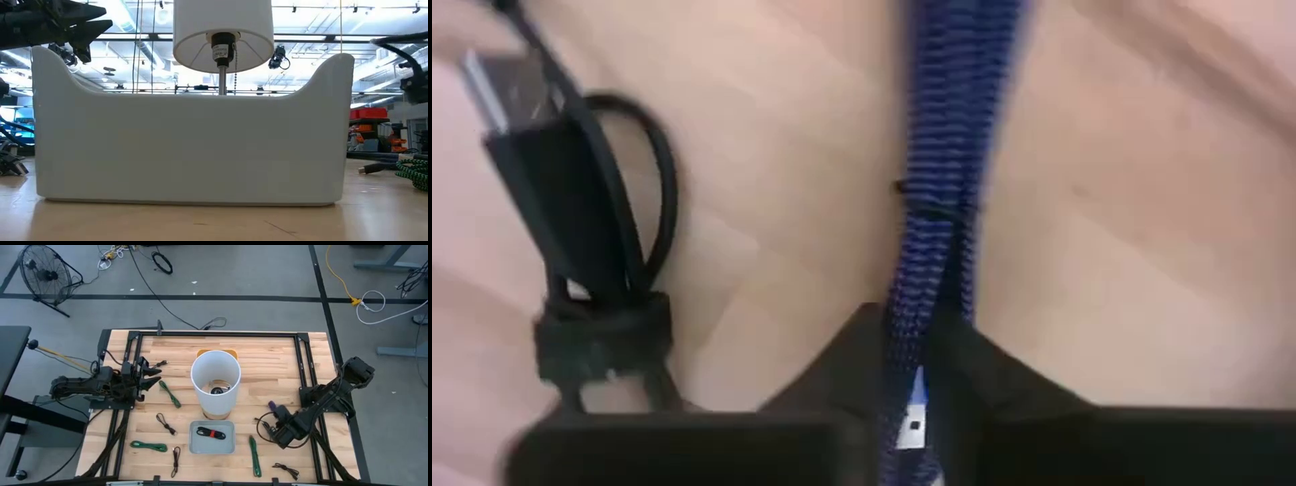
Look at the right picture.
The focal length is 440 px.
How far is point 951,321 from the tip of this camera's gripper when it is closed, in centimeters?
2.0

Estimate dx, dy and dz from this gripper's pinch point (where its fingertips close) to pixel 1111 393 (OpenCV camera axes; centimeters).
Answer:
(5.8, 2.2, 1.0)

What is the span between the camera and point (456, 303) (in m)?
0.10

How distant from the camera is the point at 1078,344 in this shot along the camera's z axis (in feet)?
0.38

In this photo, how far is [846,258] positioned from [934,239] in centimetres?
2.1

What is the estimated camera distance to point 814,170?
3.87 inches

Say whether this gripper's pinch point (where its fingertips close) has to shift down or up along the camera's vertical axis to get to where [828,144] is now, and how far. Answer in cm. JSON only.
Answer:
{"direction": "up", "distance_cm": 4.1}

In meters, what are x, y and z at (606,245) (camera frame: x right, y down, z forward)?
(-0.051, 0.000, 0.088)

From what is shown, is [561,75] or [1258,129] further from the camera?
[1258,129]

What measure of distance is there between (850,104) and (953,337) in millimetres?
54

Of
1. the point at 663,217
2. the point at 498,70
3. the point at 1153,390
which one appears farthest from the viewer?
the point at 1153,390

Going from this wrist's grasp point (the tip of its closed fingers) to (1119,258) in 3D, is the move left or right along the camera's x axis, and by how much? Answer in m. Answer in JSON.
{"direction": "right", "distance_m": 0.055}

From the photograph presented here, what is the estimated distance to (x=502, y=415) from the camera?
104 millimetres

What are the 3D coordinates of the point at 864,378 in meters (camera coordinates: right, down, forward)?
(0.000, 0.020, 0.066)

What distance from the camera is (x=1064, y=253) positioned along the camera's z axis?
10.8cm

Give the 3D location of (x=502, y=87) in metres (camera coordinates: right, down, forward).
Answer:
(-0.062, -0.027, 0.074)

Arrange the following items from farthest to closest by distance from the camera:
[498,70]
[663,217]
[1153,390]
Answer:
1. [1153,390]
2. [663,217]
3. [498,70]

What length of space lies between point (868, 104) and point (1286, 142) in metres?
0.11

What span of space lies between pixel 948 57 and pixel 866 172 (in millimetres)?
29

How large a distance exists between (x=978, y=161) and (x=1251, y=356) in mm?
100

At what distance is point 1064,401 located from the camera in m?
0.06

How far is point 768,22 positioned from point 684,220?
4.7 centimetres

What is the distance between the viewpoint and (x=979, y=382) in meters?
0.07

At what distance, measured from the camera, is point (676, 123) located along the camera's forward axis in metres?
0.09

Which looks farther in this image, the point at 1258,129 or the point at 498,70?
the point at 1258,129

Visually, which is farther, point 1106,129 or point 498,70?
point 1106,129

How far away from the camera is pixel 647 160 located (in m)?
0.10
